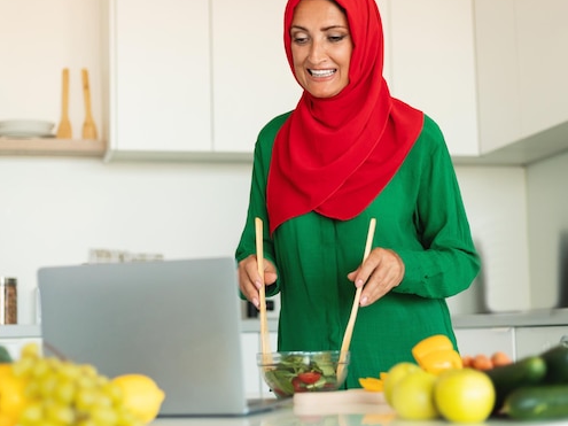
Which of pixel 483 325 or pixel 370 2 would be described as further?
pixel 483 325

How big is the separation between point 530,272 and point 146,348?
3186mm

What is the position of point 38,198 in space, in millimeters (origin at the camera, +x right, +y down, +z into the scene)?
(-947, -57, 3919)

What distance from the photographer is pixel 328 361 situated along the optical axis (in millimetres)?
1584

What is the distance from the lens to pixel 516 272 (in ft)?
14.1

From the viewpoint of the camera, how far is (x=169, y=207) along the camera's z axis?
4012 mm

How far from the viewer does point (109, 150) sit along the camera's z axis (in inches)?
147

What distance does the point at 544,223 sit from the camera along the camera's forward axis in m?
4.19

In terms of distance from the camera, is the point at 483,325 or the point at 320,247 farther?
the point at 483,325

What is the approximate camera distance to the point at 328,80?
222 cm

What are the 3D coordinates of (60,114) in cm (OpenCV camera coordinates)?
(-87, -39, 397)

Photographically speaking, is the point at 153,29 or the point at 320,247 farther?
the point at 153,29

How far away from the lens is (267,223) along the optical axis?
7.63 ft

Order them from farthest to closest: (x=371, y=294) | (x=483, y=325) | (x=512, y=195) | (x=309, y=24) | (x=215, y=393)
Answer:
(x=512, y=195) > (x=483, y=325) > (x=309, y=24) > (x=371, y=294) > (x=215, y=393)

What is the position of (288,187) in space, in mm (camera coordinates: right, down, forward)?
(10, -56, 2264)

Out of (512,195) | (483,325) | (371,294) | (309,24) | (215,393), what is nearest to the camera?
(215,393)

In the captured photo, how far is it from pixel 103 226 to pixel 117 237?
7 cm

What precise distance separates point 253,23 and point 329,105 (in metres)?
1.62

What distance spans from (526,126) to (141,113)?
138 cm

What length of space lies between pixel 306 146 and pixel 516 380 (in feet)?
3.93

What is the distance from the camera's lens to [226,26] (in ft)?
12.4

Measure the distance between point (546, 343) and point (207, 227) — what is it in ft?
4.61

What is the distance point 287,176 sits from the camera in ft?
7.45
